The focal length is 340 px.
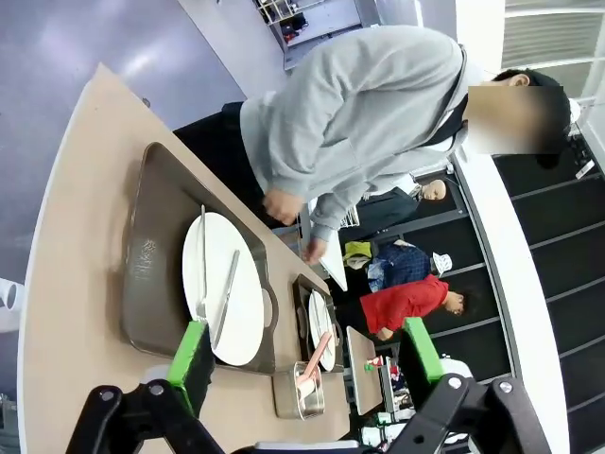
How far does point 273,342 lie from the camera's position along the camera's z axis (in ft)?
2.204

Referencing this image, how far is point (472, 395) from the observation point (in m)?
0.095

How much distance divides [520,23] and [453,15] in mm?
941

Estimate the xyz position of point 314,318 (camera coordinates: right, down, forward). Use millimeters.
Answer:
(37, 264, 1033)

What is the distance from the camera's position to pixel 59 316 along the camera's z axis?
25.6cm

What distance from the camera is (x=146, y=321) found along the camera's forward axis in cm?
37.4

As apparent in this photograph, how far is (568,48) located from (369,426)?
398.9cm

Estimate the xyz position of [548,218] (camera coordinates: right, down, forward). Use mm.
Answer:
(2914, -168, 3325)

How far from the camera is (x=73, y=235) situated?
0.979 feet

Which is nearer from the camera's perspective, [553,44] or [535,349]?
[553,44]

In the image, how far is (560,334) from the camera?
286.1cm

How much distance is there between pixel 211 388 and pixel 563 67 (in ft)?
13.900

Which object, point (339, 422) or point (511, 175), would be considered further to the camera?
point (511, 175)

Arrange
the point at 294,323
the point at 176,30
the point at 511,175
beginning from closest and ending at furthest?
the point at 294,323 → the point at 176,30 → the point at 511,175

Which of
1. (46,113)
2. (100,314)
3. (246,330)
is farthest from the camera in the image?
(46,113)

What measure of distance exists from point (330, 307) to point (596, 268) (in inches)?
142.80

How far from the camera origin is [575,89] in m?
2.874

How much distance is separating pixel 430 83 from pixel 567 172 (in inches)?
163.35

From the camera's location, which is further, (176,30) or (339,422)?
(176,30)

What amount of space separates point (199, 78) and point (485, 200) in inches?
133.52

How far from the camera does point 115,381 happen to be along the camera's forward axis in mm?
297

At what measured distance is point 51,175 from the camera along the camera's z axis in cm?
28.3

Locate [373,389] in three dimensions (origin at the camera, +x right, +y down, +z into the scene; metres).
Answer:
(0.568, 1.243, 2.490)
